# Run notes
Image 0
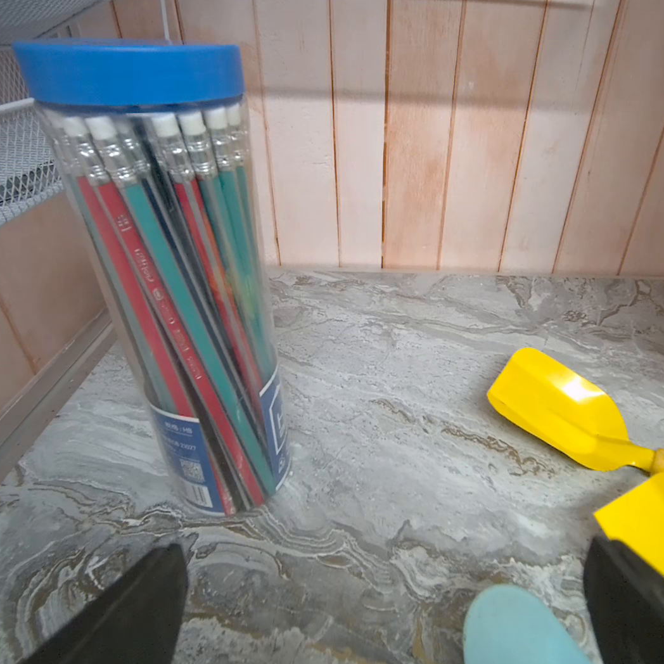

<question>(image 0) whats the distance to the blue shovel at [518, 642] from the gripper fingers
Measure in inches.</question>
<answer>around 4.7 inches</answer>
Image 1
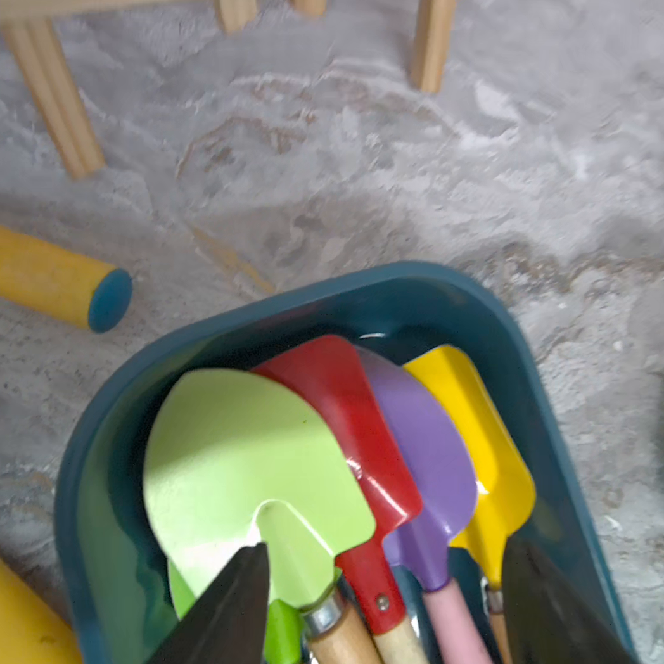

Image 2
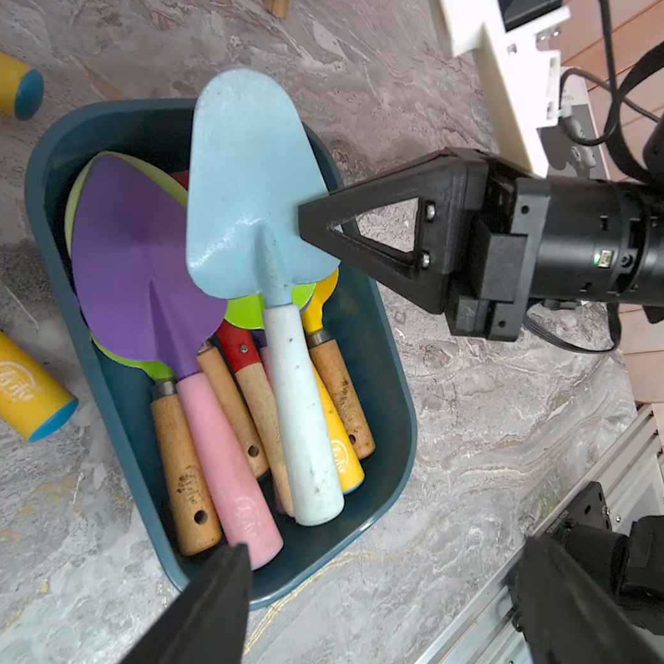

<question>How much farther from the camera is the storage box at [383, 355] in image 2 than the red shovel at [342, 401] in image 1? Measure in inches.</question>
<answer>4.3 inches</answer>
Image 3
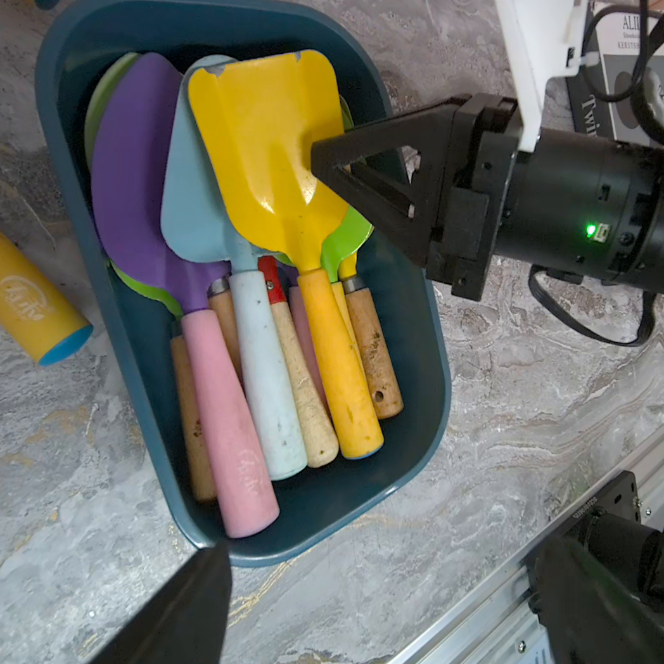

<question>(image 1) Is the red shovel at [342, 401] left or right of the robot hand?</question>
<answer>left</answer>
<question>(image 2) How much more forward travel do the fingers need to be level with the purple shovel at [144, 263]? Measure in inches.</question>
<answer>around 6.0 inches</answer>
